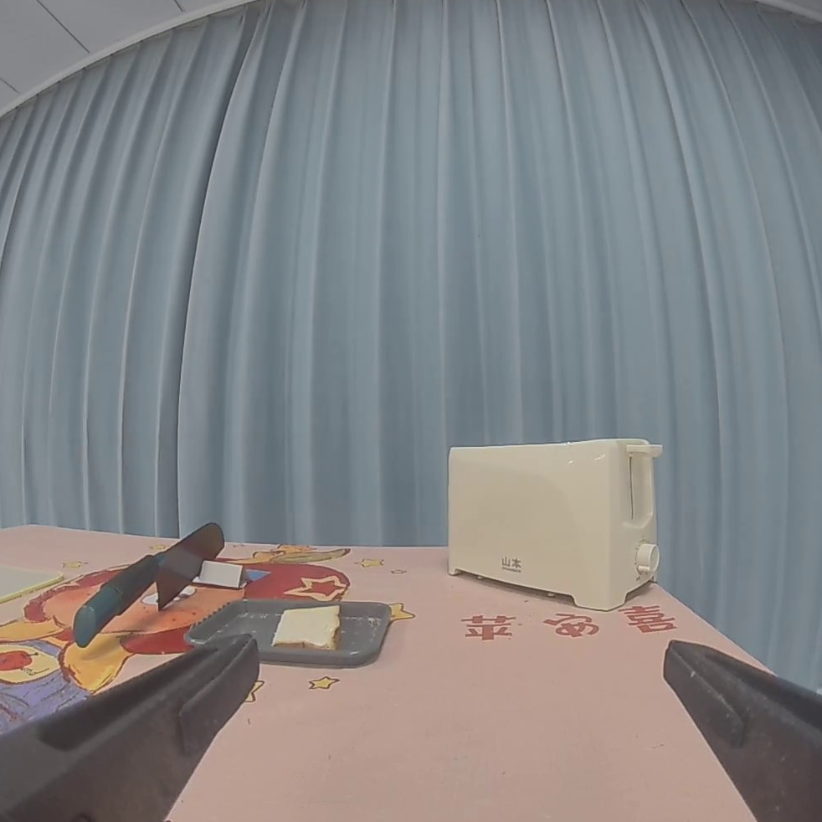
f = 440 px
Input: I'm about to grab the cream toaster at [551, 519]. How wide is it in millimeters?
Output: 149 mm
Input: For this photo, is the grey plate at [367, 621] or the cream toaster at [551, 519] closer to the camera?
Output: the grey plate
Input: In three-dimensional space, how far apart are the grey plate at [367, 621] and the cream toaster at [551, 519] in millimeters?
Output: 199 mm
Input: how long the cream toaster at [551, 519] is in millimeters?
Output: 236 mm
